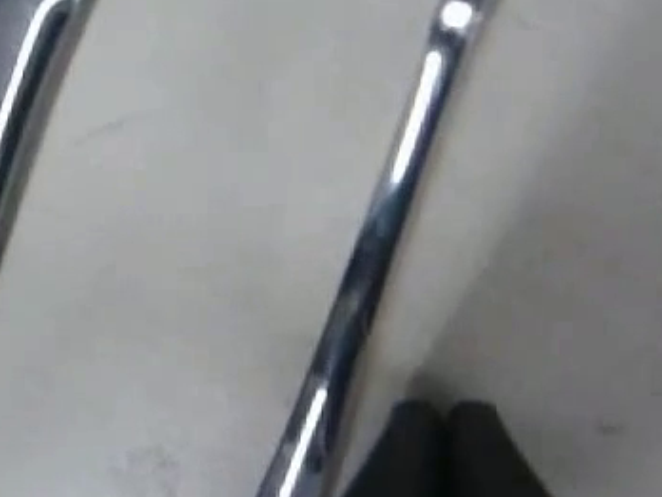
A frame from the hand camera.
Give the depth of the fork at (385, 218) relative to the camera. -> about 11.5 cm
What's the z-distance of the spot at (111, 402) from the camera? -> about 12.8 cm
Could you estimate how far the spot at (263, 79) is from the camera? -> about 11.5 cm
